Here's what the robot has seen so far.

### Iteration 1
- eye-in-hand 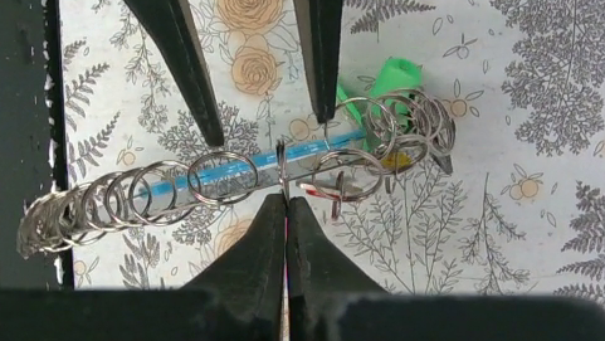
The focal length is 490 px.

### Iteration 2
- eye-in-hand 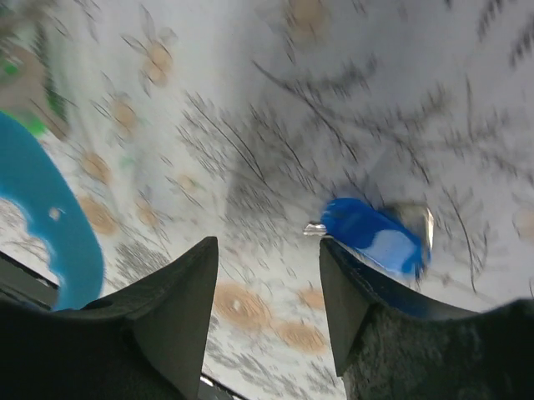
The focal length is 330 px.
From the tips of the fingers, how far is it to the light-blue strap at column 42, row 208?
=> 10.0 cm
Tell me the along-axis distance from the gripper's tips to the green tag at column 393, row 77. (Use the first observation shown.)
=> 11.0 cm
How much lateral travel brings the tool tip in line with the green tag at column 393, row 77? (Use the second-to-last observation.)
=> Right: 5.4 cm
